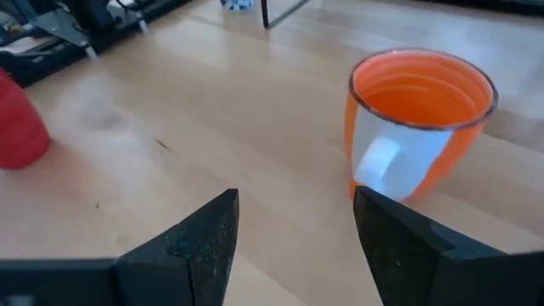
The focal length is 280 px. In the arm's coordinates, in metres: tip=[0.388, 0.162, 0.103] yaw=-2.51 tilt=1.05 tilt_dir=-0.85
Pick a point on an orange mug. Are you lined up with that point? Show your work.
Orange mug: at (423, 97)
Where the gripper would land if lowered vertically: (311, 283)
Gap right in the picture ≈ 0.098 m
Gap up in the picture ≈ 0.113 m
Picture right, in the arm's axes = (cos(yaw), sin(yaw)) = (cos(-2.51), sin(-2.51)) = (-0.807, -0.590)
Picture up, in the arm's axes = (-sin(yaw), cos(yaw)) = (0.590, -0.807)
Move = gap right × picture right + gap up × picture up = 0.098 × (-0.807, -0.590) + 0.113 × (0.590, -0.807) = (-0.012, -0.149) m
Target = tip + move = (0.388, 0.162) + (-0.012, -0.149) = (0.376, 0.013) m
Distance to move = √((-0.012)² + (-0.149)²) = 0.149 m
Lined up (within 0.02 m)? 0.149 ≥ 0.02, so no
